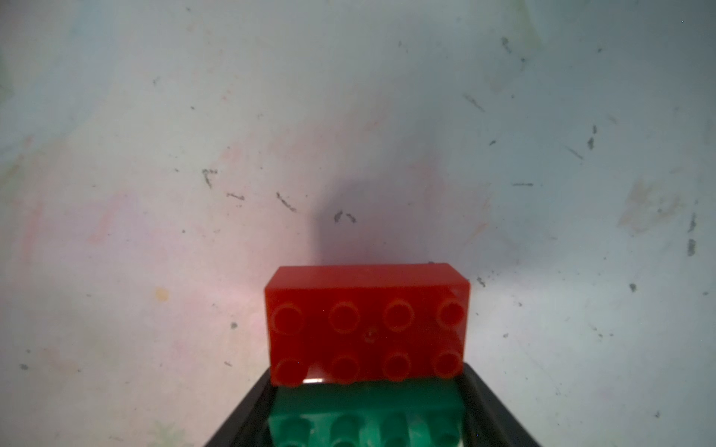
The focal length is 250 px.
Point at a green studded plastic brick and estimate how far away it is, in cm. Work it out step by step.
Pixel: (418, 405)
Opposite edges: (271, 412), (463, 412)
Size in pixels = 463 - 271 = 192 px
Actual size ≈ 5.7 cm
Depth = focal length * actual size / size in pixels = 250 * 5.7 / 192 = 7.4 cm
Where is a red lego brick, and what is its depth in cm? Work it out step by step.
Pixel: (361, 323)
Opposite edges: (268, 326), (466, 322)
Size in pixels = sqrt((466 - 268)^2 + (326 - 322)^2) = 198 px
Actual size ≈ 5.7 cm
Depth = focal length * actual size / size in pixels = 250 * 5.7 / 198 = 7.2 cm
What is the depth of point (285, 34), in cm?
9.2
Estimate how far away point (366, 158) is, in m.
0.104
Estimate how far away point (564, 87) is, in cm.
10.3
